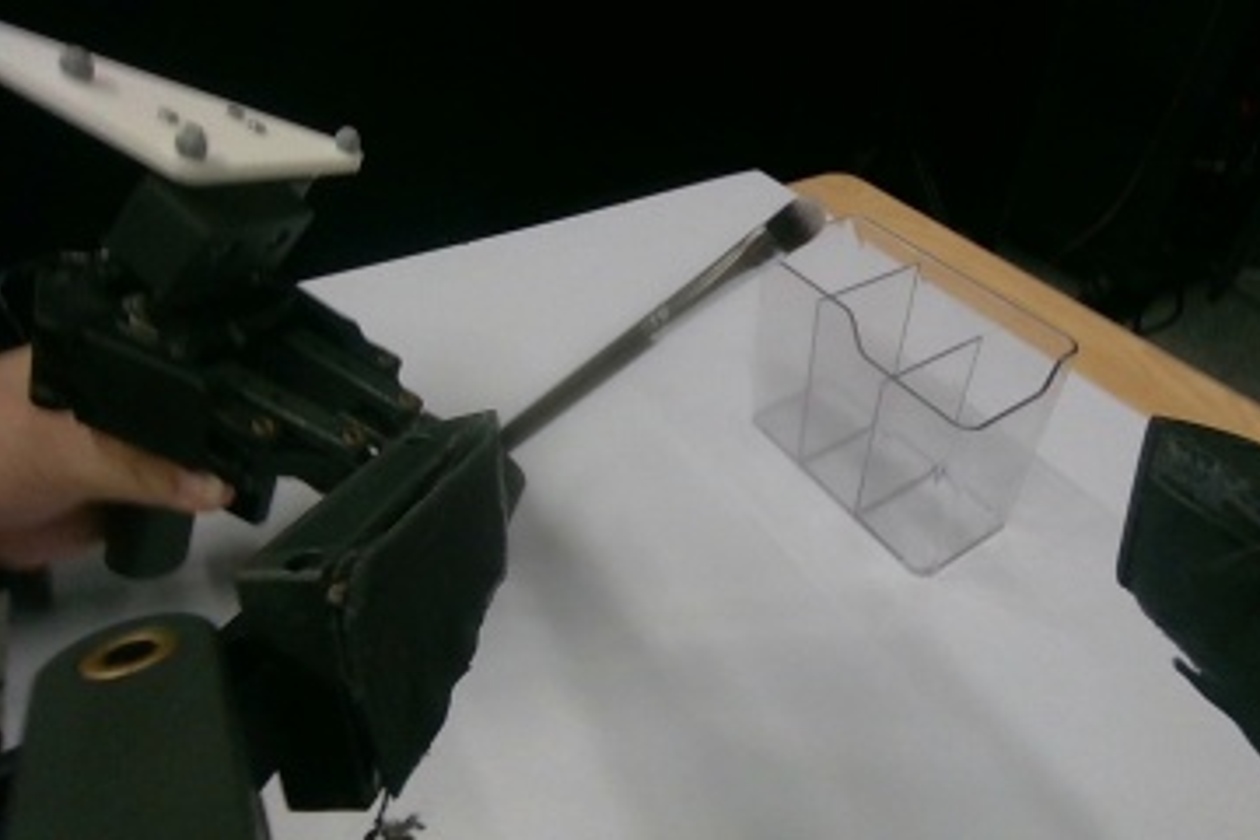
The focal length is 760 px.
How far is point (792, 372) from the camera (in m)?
0.350
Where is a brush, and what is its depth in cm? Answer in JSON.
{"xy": [796, 222], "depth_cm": 17.8}
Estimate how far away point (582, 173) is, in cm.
115.9
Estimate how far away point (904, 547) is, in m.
0.328
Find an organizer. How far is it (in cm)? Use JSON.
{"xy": [904, 376], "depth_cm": 30.6}
